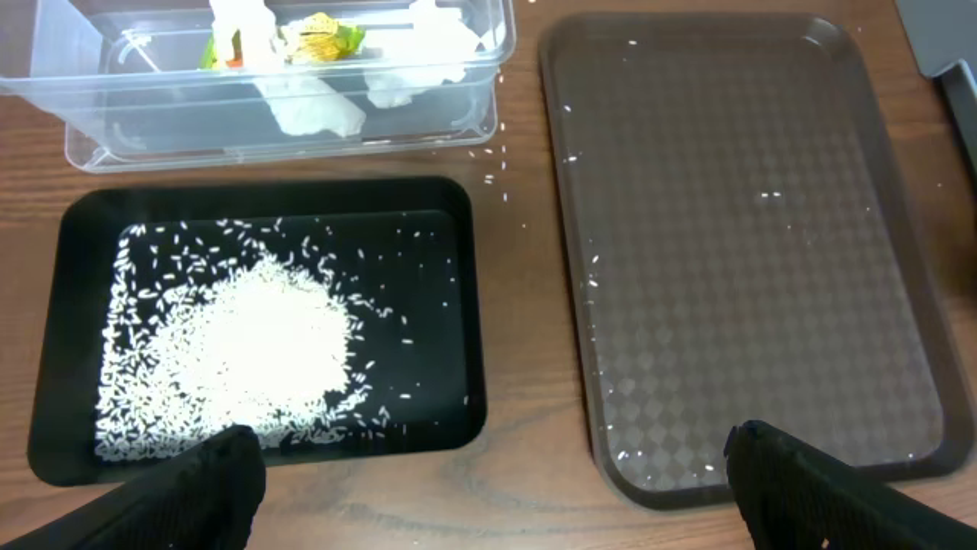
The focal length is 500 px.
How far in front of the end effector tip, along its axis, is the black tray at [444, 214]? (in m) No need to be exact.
0.30 m.

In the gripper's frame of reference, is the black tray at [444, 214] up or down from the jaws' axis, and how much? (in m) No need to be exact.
Down by 0.06 m.

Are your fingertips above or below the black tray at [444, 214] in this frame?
Below.

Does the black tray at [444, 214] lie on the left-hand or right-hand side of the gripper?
Left.

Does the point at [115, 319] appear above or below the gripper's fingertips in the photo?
Above.

